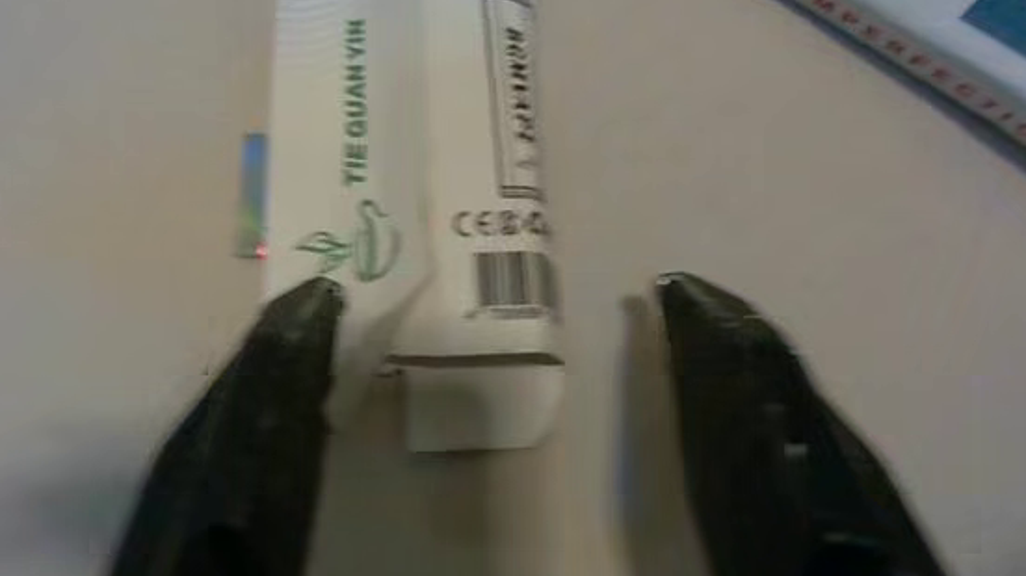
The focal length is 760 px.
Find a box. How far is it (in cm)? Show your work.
Pixel: (419, 77)
Edge pixels: (270, 124), (535, 105)
Apparent size = sqrt((535 - 270)^2 + (124 - 105)^2) = 266 px
Physical size: about 4.3 cm
Distance from the camera = focal length * physical size / apparent size = 760 * 4.3 / 266 = 12.3 cm
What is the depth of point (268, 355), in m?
0.083
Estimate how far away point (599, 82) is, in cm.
12.8
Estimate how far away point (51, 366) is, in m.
0.118
